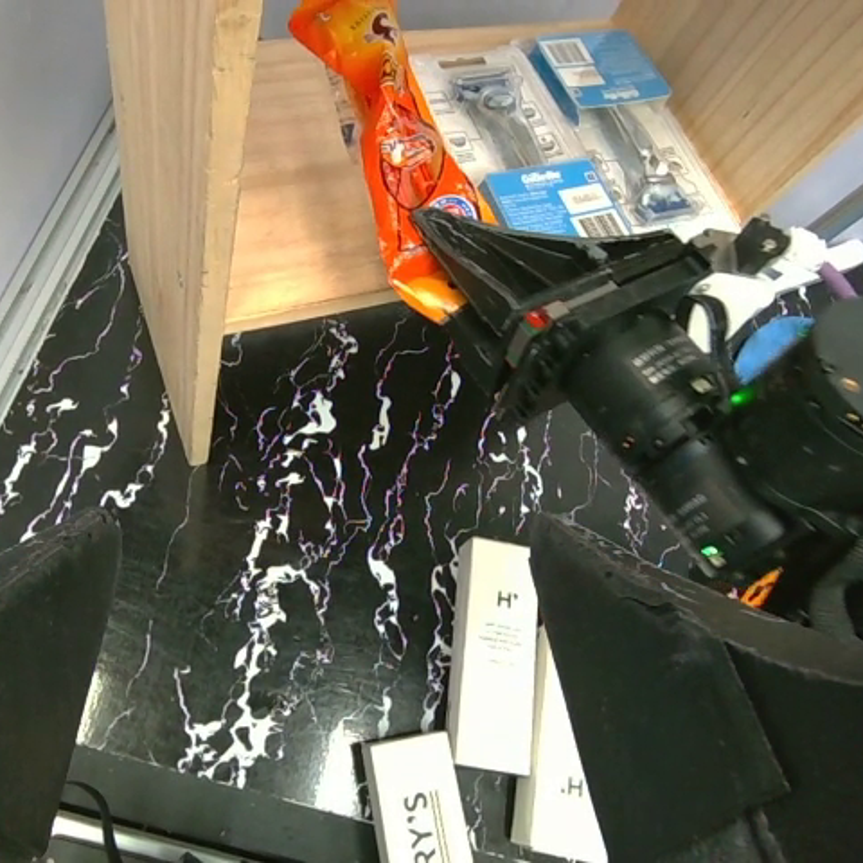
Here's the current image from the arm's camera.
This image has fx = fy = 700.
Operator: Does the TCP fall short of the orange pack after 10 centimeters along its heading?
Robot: yes
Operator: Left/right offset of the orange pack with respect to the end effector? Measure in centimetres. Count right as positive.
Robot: 0.8
